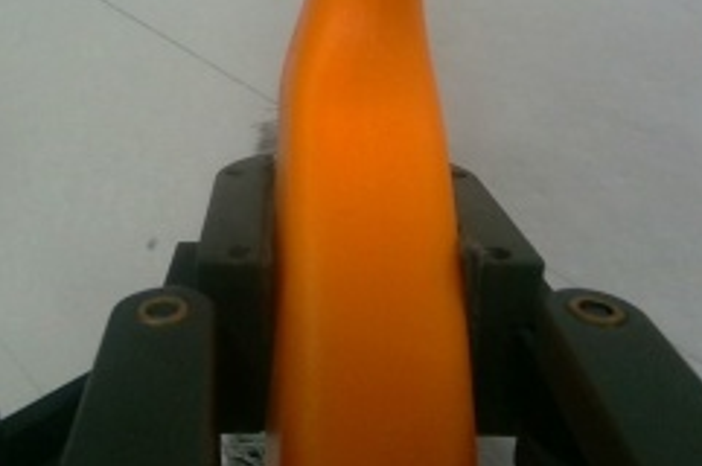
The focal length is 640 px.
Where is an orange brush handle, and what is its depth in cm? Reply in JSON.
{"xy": [374, 403], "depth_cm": 7.1}
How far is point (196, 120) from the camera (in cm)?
17.1
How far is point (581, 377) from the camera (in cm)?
6.0
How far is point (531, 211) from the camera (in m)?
0.13
